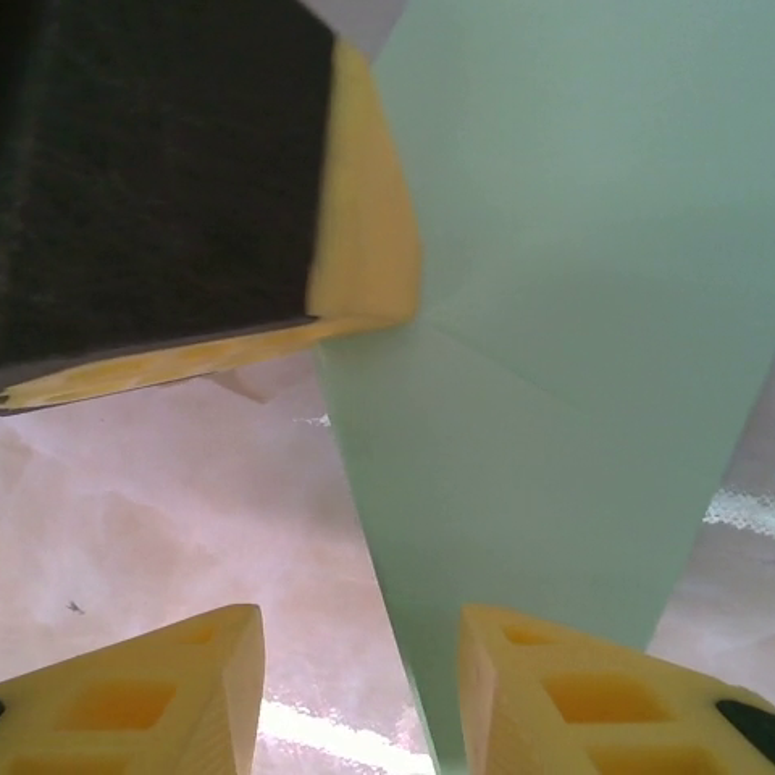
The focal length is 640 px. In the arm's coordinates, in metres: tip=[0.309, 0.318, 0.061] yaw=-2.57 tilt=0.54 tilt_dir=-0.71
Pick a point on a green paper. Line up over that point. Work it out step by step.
Green paper: at (632, 168)
Where the gripper would land: (378, 602)
Error right in the picture ≈ 0.052 m
Error up in the picture ≈ 0.086 m
Picture right, in the arm's axes = (cos(yaw), sin(yaw)) = (cos(-2.57), sin(-2.57)) = (-0.841, -0.541)
Picture up, in the arm's axes = (-sin(yaw), cos(yaw)) = (0.541, -0.841)
Move = error right * picture right + error up * picture up = 0.052 * (-0.841, -0.541) + 0.086 * (0.541, -0.841) = (0.003, -0.100) m
New position = tip + move = (0.309, 0.318) + (0.003, -0.100) = (0.312, 0.218) m
Distance to move = sqrt(0.003^2 + (-0.100)^2) = 0.100 m
Already lined up (within 0.02 m)? 0.100 >= 0.02, so no
